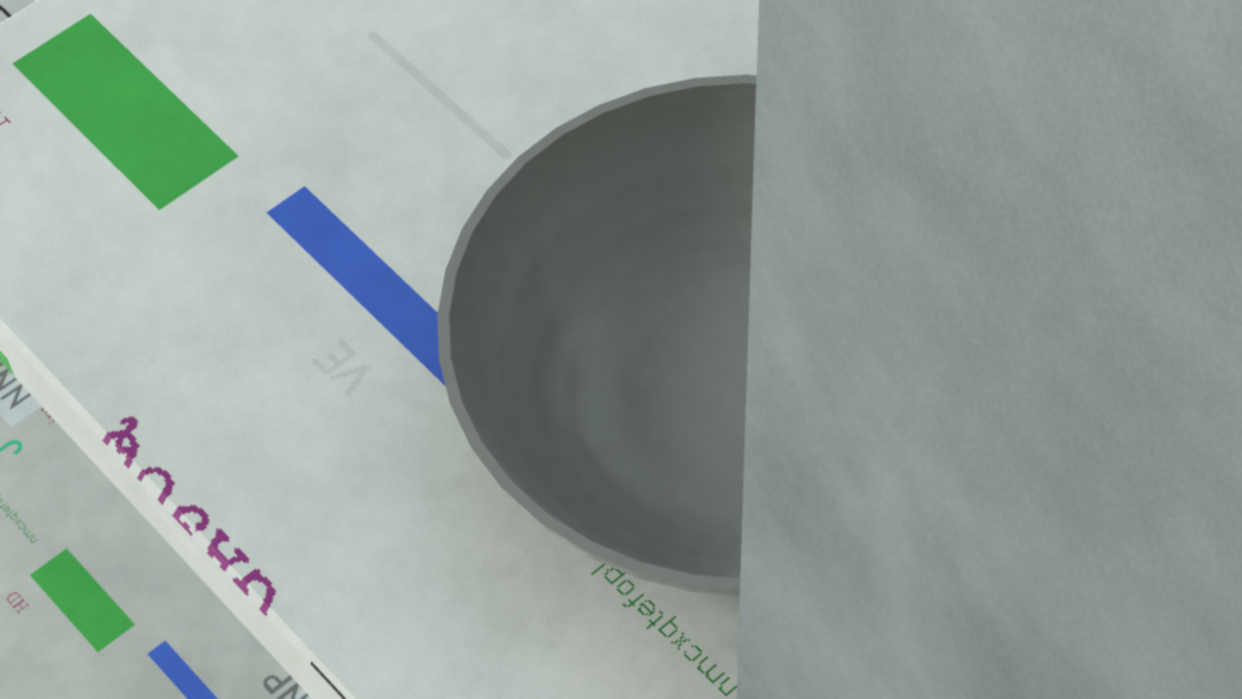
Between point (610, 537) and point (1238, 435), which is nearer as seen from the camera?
point (1238, 435)

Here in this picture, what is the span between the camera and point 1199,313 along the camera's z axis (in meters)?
0.337

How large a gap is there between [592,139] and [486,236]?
4.2 centimetres

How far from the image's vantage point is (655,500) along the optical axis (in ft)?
2.229

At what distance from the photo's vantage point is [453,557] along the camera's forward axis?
67.6cm

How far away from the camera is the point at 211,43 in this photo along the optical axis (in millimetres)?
772

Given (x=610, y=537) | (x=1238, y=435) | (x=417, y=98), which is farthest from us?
(x=417, y=98)

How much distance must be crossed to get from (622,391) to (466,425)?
0.060 meters

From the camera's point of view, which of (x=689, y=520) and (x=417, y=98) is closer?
(x=689, y=520)

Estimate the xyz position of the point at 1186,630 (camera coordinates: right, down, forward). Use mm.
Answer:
(82, 41, 385)

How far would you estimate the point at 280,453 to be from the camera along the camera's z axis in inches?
27.34

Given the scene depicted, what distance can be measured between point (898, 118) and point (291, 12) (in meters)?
0.417

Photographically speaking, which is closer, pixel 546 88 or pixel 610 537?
pixel 610 537

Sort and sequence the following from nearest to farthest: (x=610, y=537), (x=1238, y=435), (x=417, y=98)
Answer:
(x=1238, y=435)
(x=610, y=537)
(x=417, y=98)

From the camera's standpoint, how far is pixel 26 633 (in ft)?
4.413

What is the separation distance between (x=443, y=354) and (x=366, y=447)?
0.046 m

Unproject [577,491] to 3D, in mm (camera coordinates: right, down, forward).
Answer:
(-11, 36, 672)

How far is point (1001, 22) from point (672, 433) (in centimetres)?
35.1

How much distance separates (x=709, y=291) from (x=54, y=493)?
0.753 m

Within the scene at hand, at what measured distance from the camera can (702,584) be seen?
2.054 feet

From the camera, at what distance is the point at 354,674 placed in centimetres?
65.9

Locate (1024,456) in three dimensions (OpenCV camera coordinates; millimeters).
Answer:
(62, 16, 407)

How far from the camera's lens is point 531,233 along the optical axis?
70.3cm
